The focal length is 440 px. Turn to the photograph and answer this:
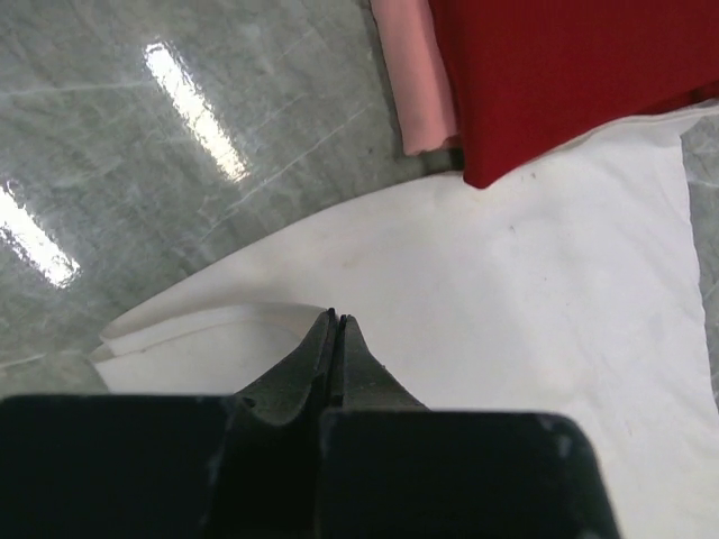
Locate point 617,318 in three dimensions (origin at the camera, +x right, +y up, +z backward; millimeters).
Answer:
(191, -34, -321)

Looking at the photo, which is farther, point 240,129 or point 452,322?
point 452,322

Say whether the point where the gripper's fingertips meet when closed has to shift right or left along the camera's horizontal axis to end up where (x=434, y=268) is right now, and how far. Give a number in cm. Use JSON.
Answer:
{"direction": "right", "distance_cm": 4.9}

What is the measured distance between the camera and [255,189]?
8.24 inches

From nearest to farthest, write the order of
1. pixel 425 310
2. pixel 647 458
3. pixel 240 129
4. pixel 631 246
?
1. pixel 240 129
2. pixel 425 310
3. pixel 631 246
4. pixel 647 458

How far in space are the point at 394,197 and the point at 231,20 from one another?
111 mm

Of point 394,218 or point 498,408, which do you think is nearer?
point 394,218

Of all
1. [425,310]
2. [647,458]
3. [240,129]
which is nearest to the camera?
[240,129]

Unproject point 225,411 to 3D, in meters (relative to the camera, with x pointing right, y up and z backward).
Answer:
(-0.011, -0.011, -0.036)

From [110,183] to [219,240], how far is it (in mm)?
51

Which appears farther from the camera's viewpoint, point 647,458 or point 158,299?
point 647,458

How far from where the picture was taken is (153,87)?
0.185m

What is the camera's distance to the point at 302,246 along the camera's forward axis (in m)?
0.219

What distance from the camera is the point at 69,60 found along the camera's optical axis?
173 mm

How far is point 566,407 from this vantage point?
32.1 centimetres

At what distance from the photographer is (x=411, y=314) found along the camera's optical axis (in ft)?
0.828

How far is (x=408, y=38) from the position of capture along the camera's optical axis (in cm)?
19.5

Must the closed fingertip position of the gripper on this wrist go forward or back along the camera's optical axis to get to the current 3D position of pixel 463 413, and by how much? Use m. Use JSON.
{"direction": "back", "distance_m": 0.116}

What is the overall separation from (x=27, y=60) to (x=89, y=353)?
12.2 cm

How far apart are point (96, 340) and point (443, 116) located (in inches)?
7.44

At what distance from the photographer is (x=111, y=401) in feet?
0.111

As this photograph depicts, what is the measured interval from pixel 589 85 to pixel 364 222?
5.13 inches

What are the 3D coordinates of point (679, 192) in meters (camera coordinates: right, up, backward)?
(0.236, 0.059, -0.319)

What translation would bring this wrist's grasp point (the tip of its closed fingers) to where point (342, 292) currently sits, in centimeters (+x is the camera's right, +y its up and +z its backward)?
(-0.2, 0.7, -8.3)

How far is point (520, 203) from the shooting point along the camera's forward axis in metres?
0.265

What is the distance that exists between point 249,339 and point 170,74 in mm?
125

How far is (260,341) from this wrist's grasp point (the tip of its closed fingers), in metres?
0.084
